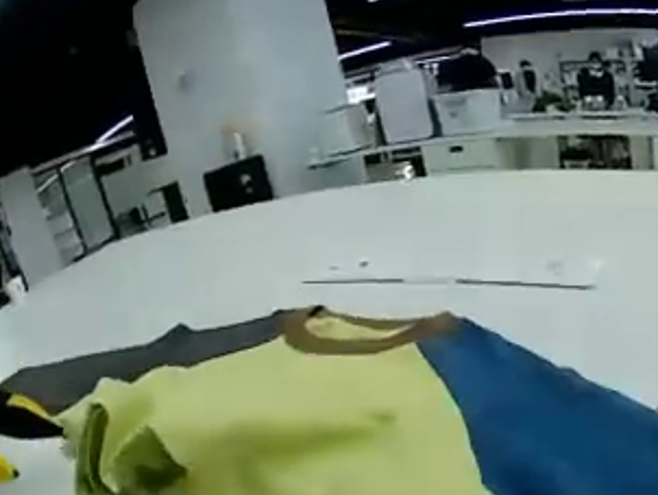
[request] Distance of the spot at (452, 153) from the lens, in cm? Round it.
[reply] approx. 226 cm
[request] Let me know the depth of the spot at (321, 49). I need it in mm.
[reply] approx. 3268 mm
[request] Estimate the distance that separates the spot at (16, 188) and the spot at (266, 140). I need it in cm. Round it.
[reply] approx. 469 cm
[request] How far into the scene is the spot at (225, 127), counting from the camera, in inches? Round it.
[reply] approx. 117 in
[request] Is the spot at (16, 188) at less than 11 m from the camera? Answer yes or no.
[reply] yes
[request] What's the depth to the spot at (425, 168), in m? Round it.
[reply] approx. 2.43 m
